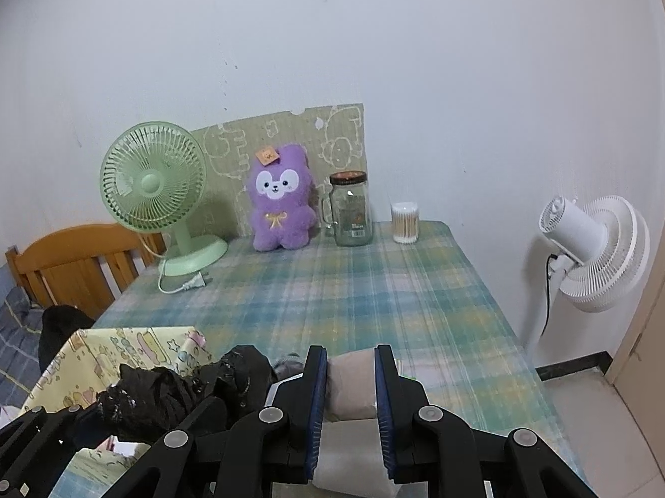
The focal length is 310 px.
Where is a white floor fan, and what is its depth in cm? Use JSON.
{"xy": [603, 238], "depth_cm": 51.0}
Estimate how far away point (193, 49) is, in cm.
49.5
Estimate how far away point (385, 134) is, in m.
0.621
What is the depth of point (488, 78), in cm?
54.2
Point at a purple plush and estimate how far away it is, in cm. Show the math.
Location: (282, 218)
Opposite edges: (251, 200), (309, 194)
Size in pixels = sqrt((309 - 251)^2 + (200 - 194)^2) = 58 px
Physical size ≈ 12.1 cm
Distance from the camera = focal length * physical size / size in pixels = 310 * 12.1 / 58 = 64.7 cm
